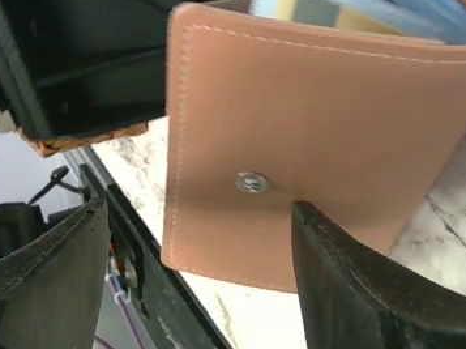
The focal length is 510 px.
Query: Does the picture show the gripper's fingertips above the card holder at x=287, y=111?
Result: No.
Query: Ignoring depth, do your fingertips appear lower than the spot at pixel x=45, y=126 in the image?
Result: Yes.
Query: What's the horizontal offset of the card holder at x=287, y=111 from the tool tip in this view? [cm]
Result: Just about 2.3 cm to the right.
